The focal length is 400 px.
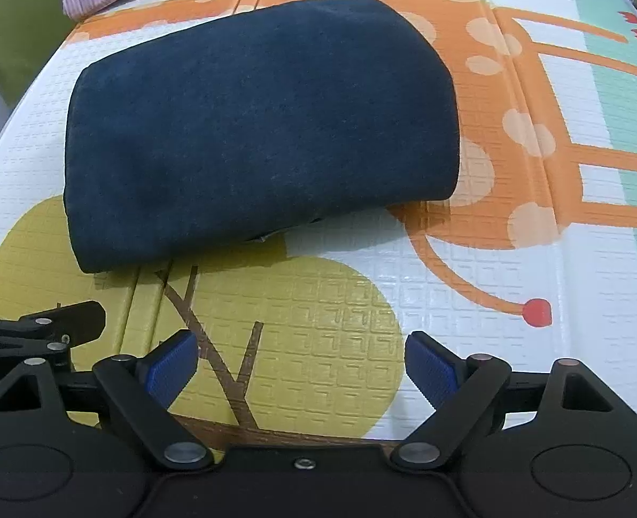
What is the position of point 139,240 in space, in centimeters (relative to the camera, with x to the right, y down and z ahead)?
(-11.1, -1.1, 23.2)

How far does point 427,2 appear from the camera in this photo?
1.204 feet

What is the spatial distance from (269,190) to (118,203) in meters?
0.10

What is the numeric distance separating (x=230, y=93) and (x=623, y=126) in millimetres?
347

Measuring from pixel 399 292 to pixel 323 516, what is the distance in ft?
0.65

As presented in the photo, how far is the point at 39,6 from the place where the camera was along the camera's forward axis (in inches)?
31.58

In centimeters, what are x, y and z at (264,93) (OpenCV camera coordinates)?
(-3.3, -10.3, 23.5)

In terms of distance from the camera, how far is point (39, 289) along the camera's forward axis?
266mm

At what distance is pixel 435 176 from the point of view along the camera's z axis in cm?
22.0

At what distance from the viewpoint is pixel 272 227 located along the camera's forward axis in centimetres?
22.8

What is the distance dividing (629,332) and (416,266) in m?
0.16

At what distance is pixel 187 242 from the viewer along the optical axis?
231mm

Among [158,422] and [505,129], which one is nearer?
[158,422]

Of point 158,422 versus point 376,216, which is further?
point 376,216

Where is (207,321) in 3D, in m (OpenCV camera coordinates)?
(-0.069, 0.039, 0.242)

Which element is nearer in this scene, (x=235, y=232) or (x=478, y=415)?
(x=478, y=415)

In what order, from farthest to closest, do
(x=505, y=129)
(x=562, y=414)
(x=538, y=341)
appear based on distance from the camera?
1. (x=505, y=129)
2. (x=538, y=341)
3. (x=562, y=414)

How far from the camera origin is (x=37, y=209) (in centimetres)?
30.2

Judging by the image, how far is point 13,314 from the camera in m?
0.26

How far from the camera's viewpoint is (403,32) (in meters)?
0.23

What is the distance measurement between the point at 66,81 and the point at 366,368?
1.520ft

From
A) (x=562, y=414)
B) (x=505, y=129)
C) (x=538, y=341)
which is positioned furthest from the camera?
(x=505, y=129)

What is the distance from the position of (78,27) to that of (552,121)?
0.62m
